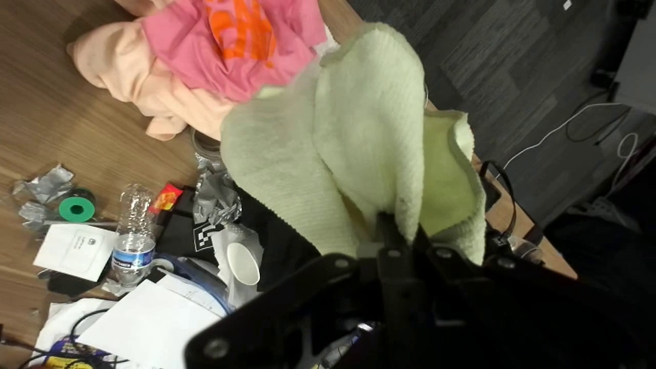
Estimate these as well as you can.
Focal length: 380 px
- the wooden table located at [41, 127] depth estimate (cm): 56
- the wooden table located at [41, 127]–the peach cloth located at [144, 76] distance (cm): 19
- estimated 3D distance, the spot at pixel [61, 170] to the spot at pixel [476, 61] (cm): 163
